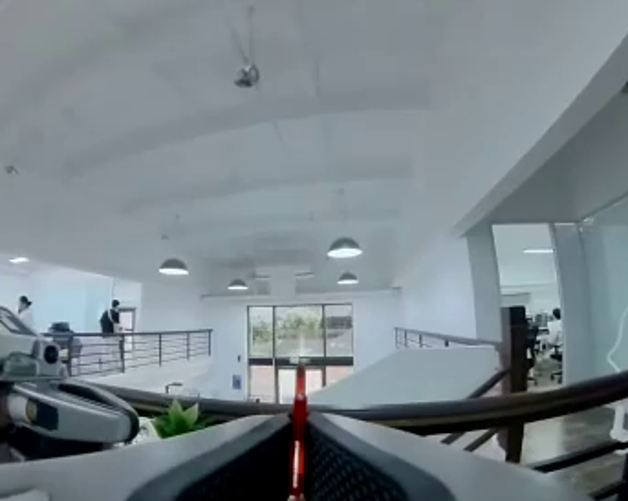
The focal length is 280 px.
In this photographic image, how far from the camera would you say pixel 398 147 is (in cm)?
311.2

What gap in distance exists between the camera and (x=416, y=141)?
3011 millimetres

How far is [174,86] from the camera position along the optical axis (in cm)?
212.6

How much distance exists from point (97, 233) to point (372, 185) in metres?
4.227

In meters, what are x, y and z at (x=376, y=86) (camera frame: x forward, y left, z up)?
(2.327, -0.559, 1.484)

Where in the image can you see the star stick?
[299,436]

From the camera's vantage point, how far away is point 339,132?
113.93 inches

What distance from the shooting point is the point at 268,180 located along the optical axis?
11.916 ft

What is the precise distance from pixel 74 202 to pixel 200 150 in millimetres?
2281

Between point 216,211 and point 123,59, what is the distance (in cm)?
258.5

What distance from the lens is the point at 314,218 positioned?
14.791 ft

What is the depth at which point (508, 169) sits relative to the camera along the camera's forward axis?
137.3cm

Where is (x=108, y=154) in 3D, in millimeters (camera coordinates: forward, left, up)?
(2751, 2375, 1186)

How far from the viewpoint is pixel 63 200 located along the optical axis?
10.357 feet

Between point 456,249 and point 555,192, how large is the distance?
3.877ft

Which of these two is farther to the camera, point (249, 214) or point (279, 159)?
point (249, 214)

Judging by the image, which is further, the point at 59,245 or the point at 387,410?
the point at 59,245

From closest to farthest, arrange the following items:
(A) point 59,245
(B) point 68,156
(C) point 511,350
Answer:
(C) point 511,350 → (B) point 68,156 → (A) point 59,245
